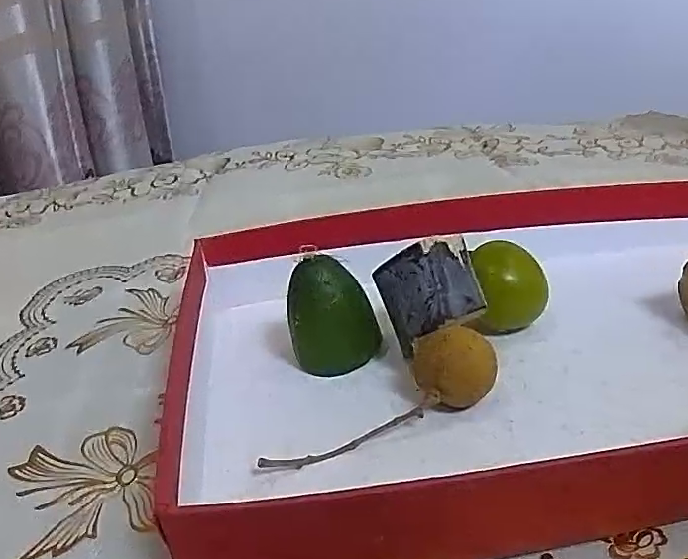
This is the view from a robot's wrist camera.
Input: Camera distance of the point at (x=654, y=99), in centimeters?
Output: 114.5 centimeters or so.
Input: How far back from the lens is the point at (x=472, y=424), in centimeters?
Output: It's roughly 23.5 centimeters from the lens.
Input: What is the true 3D distance from the point at (x=159, y=393) to the point at (x=4, y=103), in centimeters?
Output: It's about 73.8 centimeters.
Input: Straight-line distance, the point at (x=41, y=156) to the point at (x=472, y=424), in centimeters?
Output: Straight line: 81.3 centimeters.
Input: How far is the point at (x=41, y=156) from where the picture was taken, in centimeters?
Output: I'd estimate 89.2 centimeters.
Input: Guess how far the point at (x=346, y=152) is from the lens. [centimeters]
Output: The point at (x=346, y=152) sits about 57.6 centimeters away.
